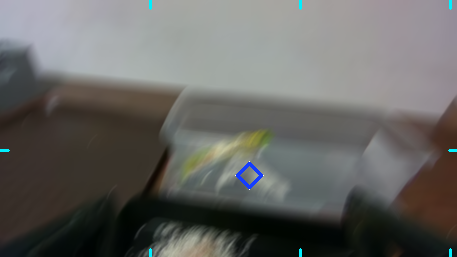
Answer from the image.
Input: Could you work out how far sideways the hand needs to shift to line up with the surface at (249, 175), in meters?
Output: right 0.028 metres
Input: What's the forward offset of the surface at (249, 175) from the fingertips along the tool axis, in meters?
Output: about 0.172 metres
